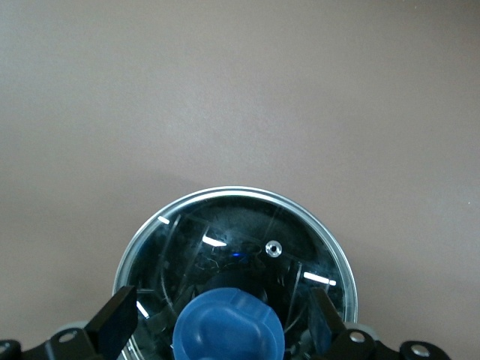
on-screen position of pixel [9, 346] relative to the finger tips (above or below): Below.
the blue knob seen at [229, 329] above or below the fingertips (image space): Below.
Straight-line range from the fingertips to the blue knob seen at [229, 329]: 1.9 cm.
